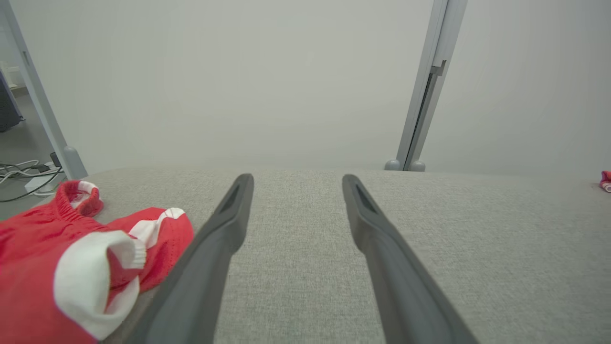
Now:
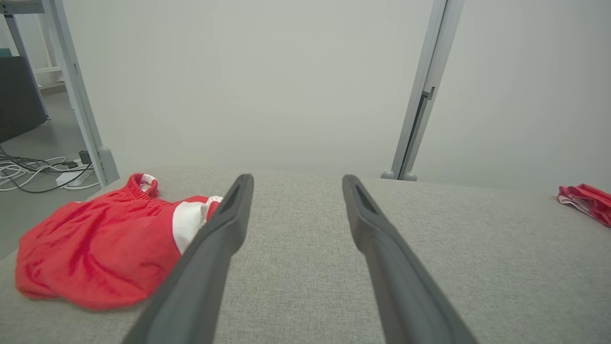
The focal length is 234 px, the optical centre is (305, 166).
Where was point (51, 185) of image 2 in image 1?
[20, 192]
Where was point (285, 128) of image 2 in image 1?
[273, 117]
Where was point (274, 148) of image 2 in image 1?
[262, 141]
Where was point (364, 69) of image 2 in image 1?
[363, 43]
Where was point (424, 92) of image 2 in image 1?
[433, 68]
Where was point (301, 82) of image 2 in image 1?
[289, 61]
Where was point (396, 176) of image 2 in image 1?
[401, 165]
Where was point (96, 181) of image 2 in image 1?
hidden
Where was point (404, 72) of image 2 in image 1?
[410, 45]
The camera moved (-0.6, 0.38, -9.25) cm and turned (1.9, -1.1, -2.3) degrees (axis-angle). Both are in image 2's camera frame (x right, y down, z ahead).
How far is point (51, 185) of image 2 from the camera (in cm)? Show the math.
Same point in image 1: (20, 192)
Lens distortion: too large to triangulate
Estimated depth ≈ 98.0 cm
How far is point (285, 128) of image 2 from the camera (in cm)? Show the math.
Same point in image 1: (273, 117)
Lens distortion: small
With the camera's turn undone = (273, 117) rotated by (-1.9, 1.1, 2.3) degrees = (280, 124)
Parallax in x = 280 - 285 = -5 px, too small to triangulate
Estimated depth ≈ 71.1 cm
